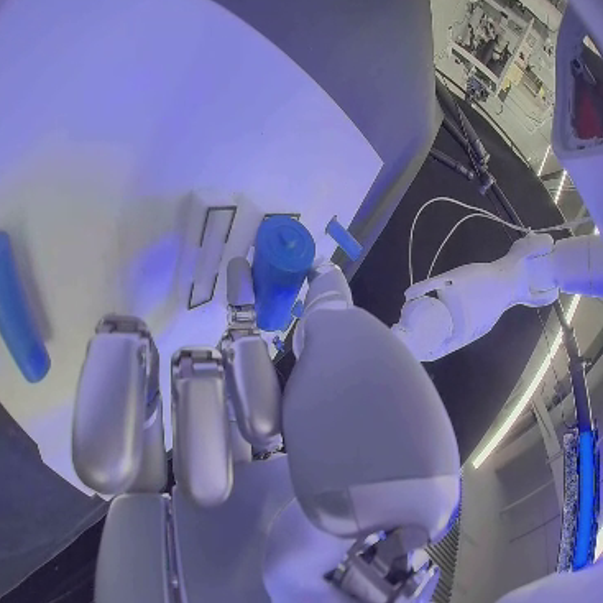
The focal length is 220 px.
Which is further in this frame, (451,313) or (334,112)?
(451,313)

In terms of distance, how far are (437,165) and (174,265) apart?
2.398 ft

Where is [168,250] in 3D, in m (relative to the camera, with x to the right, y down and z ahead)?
(-0.066, -0.021, 0.097)

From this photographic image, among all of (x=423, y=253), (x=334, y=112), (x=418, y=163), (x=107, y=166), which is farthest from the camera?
(x=423, y=253)

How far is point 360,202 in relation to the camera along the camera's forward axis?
30.3cm

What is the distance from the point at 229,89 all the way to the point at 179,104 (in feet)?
0.07

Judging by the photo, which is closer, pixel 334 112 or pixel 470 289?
pixel 334 112

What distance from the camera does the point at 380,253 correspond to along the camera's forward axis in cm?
67.1

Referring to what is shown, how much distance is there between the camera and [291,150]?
0.426 ft

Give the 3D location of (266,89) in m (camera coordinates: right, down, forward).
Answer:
(-0.015, -0.082, 0.088)

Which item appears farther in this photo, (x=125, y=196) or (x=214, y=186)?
(x=214, y=186)

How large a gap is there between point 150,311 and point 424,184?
2.358 ft

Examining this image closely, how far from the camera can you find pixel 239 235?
0.12 m

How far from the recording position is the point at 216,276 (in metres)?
0.13

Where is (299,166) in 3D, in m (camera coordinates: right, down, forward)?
(0.000, -0.076, 0.147)

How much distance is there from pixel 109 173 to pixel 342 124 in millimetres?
159

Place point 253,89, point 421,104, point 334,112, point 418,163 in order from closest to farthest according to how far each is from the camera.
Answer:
point 253,89
point 334,112
point 421,104
point 418,163

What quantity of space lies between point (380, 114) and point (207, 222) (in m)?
0.20

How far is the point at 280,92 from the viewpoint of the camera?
3.75 inches

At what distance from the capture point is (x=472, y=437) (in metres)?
0.81

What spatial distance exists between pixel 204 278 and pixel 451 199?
703mm

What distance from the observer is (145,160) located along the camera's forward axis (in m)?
0.06

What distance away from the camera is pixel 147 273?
93 mm
